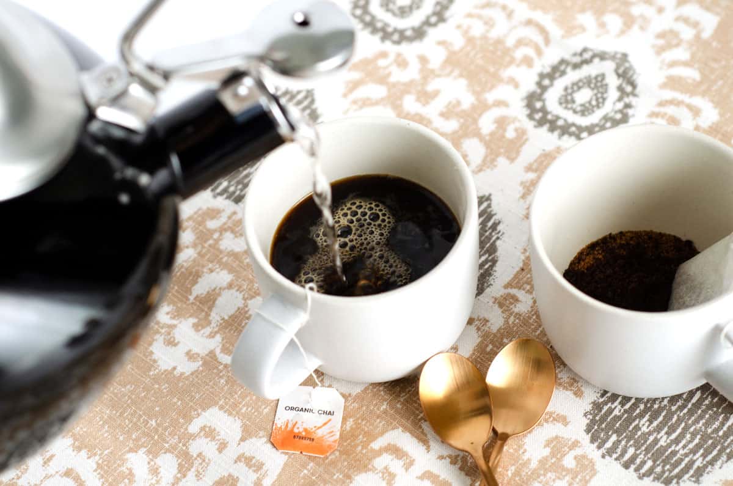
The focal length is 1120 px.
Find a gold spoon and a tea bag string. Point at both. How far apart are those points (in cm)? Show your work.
Gold spoon: at (518, 389), depth ≈ 44.7 cm
Tea bag string: at (300, 325), depth ≈ 41.3 cm
Difference in the image plane ≈ 8.9 cm
Depth difference = 44.7 - 41.3 = 3.4 cm
Straight-line distance = √(difference in the image plane² + depth difference²) = √(8.9² + 3.4²) = 9.5 cm
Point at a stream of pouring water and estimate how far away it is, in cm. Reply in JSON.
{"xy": [319, 188], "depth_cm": 41.5}
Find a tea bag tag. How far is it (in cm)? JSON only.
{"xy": [308, 421], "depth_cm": 45.9}
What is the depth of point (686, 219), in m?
0.47
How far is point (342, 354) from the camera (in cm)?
43.0
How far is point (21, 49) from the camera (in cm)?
32.7
